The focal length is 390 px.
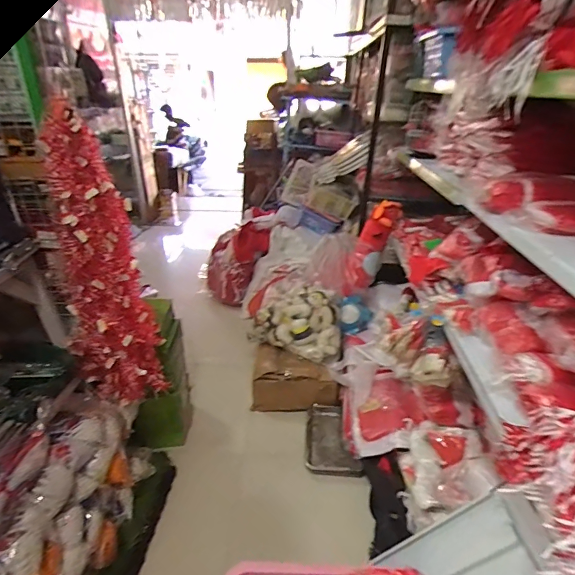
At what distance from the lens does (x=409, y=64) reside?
1782mm

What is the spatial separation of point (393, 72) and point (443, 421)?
59.80 inches

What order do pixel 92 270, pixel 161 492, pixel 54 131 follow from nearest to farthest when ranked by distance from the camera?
1. pixel 54 131
2. pixel 92 270
3. pixel 161 492

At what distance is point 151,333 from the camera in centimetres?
135.8

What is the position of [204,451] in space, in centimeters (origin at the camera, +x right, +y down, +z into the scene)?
(-35.3, 70.1, 167.2)

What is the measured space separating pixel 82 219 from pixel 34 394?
23.28 inches

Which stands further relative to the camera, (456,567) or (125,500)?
(125,500)

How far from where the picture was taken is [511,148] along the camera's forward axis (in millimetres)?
1017

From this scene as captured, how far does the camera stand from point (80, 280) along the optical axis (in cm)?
124.8

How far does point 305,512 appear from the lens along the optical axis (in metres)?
1.440

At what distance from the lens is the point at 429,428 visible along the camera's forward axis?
140.9 centimetres

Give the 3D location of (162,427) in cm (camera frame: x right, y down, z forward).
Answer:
(-53.2, 59.5, 166.0)

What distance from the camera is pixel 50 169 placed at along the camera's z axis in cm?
99.1

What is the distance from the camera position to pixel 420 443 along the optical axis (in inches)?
51.15

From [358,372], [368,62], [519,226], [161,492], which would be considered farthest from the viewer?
[368,62]

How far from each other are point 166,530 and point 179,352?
653 millimetres

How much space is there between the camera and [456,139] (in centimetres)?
131.6

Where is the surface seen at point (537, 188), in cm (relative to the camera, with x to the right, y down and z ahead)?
(58.6, -23.2, 91.9)

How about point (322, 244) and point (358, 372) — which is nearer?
point (358, 372)

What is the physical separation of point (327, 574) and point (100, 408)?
1.026 meters

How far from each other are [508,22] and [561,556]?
95.2 cm

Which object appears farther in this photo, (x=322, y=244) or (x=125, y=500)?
(x=322, y=244)

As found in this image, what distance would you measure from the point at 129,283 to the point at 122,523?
2.718 ft
